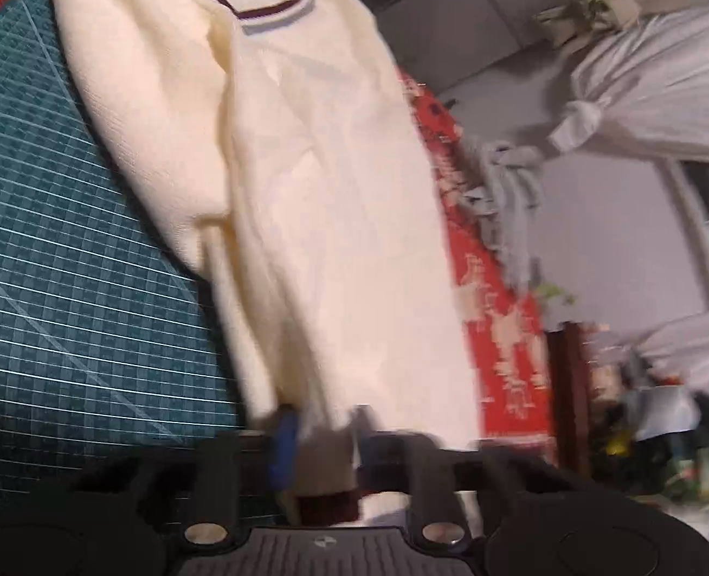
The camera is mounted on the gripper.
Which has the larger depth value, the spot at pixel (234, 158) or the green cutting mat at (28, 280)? The spot at pixel (234, 158) is farther.
